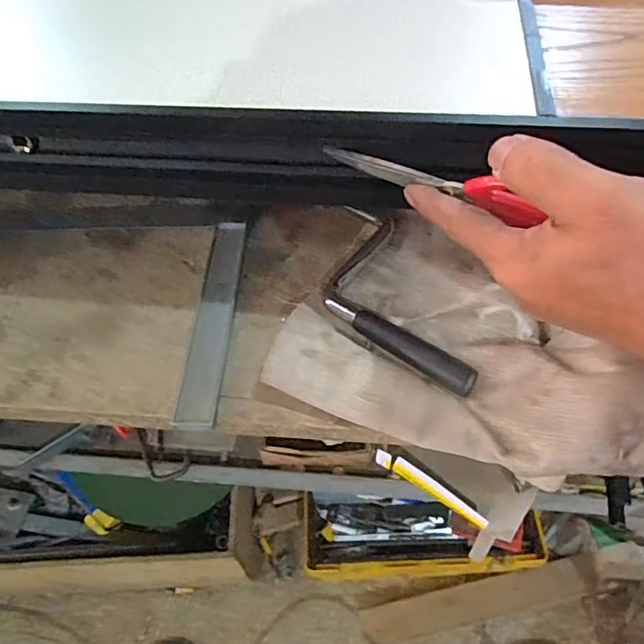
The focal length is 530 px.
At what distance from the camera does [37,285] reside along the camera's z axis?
0.429m

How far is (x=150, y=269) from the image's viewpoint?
0.439 metres

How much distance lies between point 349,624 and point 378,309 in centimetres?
87.7

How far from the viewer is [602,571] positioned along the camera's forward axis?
1026 millimetres

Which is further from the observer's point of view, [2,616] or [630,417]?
[2,616]

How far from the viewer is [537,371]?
12.04 inches

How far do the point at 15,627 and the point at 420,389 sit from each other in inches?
43.91

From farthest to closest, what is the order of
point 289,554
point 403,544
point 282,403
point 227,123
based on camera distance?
point 289,554 → point 403,544 → point 282,403 → point 227,123

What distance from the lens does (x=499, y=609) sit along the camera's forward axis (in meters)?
1.019

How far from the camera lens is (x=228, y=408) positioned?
0.354m

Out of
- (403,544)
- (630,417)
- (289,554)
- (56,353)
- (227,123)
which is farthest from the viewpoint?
(289,554)

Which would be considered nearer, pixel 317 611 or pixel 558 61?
pixel 558 61

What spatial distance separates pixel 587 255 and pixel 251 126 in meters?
0.203

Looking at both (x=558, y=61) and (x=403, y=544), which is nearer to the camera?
(x=558, y=61)

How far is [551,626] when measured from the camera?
3.306ft

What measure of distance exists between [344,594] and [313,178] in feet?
3.132

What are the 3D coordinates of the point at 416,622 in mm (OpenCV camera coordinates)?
(176, 561, 997)

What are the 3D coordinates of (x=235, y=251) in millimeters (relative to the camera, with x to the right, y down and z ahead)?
(-70, -57, 433)

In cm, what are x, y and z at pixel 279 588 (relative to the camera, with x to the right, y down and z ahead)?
(-8.6, 53.7, 107.7)

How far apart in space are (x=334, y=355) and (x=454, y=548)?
760mm

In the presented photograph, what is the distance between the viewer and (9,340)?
1.302 ft

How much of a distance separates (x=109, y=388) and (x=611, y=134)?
0.346 meters

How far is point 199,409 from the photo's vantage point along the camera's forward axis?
0.347 meters
